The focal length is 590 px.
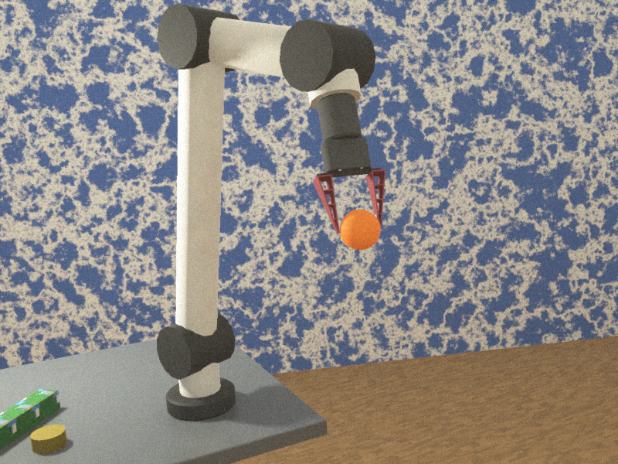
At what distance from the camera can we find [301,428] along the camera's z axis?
108.0cm

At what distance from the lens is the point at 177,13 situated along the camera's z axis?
0.978m

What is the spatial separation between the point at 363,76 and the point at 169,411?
72.6 centimetres

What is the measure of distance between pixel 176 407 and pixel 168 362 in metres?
0.086

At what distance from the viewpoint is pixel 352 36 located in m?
0.902

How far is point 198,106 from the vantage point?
1020 millimetres

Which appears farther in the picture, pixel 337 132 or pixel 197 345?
pixel 197 345

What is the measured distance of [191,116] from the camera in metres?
1.026

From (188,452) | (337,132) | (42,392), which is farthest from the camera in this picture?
(42,392)

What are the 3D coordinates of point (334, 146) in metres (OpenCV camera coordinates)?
(0.039, -0.127, 0.884)

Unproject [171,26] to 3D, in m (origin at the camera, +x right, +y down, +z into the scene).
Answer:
(-0.231, -0.343, 0.993)

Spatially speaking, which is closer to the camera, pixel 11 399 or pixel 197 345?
pixel 197 345

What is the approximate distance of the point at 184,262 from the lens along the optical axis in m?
1.097

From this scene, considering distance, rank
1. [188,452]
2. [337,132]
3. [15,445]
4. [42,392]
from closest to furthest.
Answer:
[337,132]
[188,452]
[15,445]
[42,392]

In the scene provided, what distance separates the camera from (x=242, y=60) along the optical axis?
965 mm

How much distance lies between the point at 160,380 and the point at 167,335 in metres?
0.253

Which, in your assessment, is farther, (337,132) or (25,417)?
(25,417)

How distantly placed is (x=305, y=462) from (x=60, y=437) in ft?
5.802

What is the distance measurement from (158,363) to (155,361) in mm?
21

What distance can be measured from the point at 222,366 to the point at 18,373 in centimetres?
50.6

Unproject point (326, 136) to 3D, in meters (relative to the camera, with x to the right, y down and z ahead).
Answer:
(0.026, -0.143, 0.891)

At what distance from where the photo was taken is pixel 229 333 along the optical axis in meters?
1.177

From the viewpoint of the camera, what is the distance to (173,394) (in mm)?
1171
